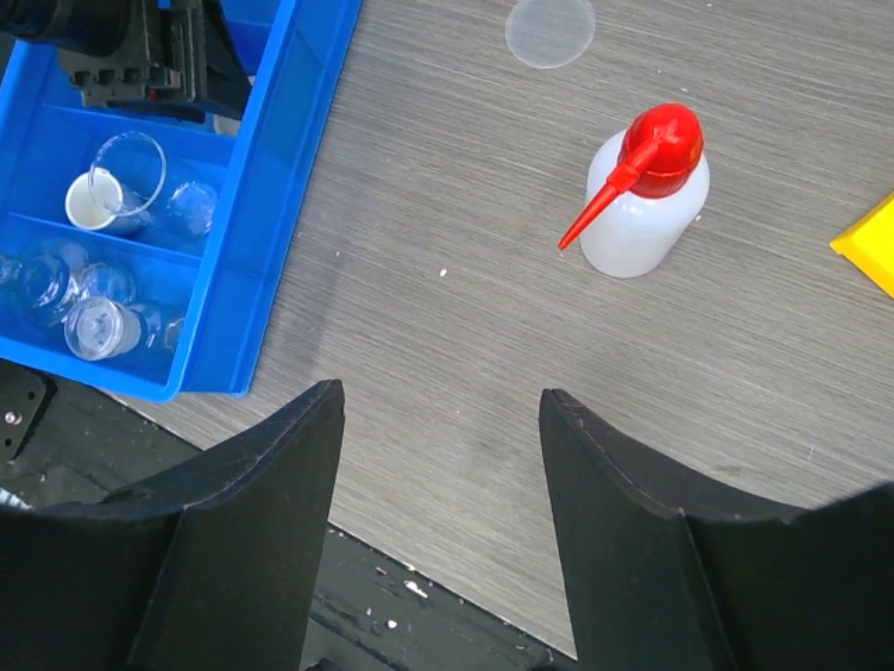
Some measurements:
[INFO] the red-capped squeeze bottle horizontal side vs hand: Right.
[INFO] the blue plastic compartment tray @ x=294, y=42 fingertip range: 30.6cm.
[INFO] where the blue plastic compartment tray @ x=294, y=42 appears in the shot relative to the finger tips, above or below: Above.
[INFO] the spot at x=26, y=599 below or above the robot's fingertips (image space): Below.
